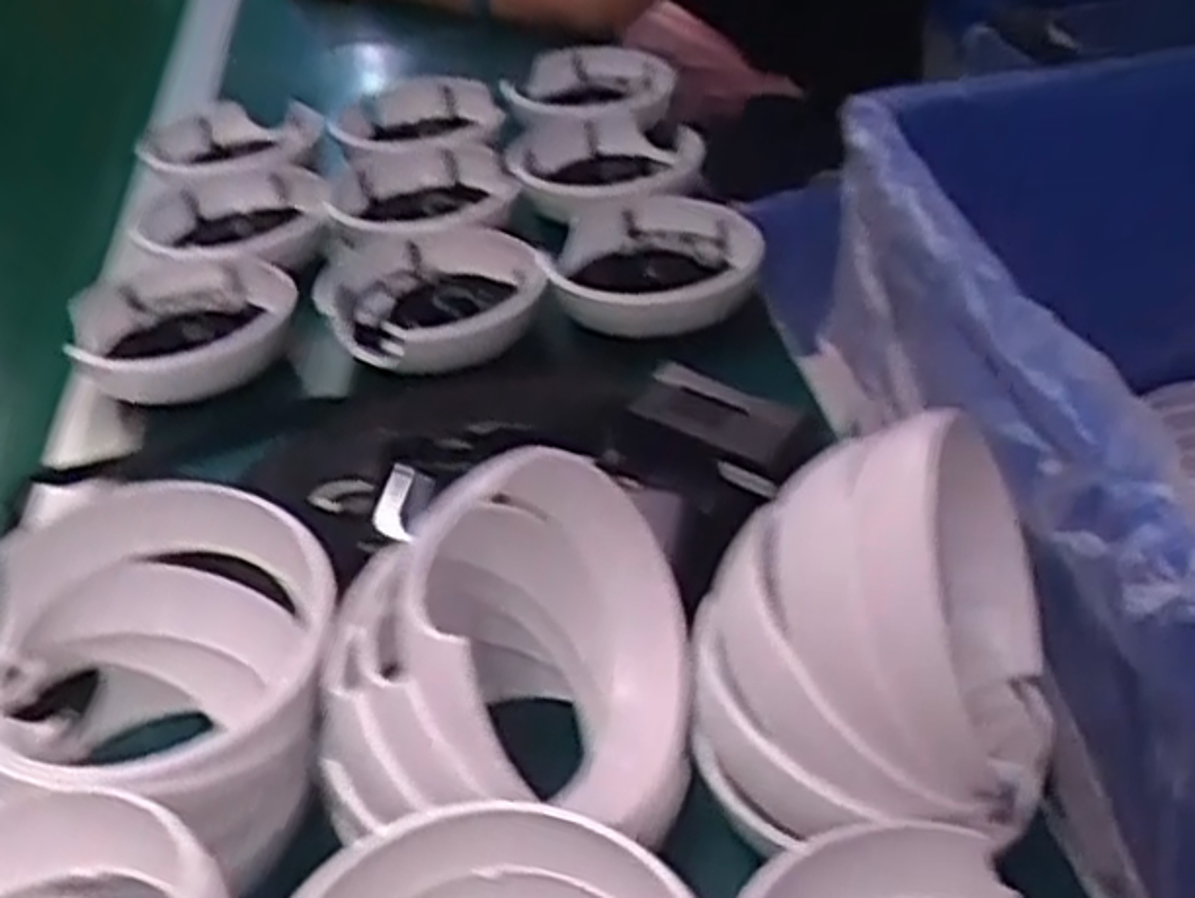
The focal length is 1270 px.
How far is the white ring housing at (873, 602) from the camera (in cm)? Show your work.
Edge pixels: (927, 410), (927, 821)
Physical size ≈ 12.7 cm
Size in pixels = 821 - 410 = 411 px
Depth = focal length · physical size / size in pixels = 1270 · 12.7 / 411 = 39.2 cm
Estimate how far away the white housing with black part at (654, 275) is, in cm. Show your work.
Edge pixels: (543, 261), (764, 261)
Physical size ≈ 12.3 cm
Size in pixels = 764 - 543 = 221 px
Depth = focal length · physical size / size in pixels = 1270 · 12.3 / 221 = 70.7 cm
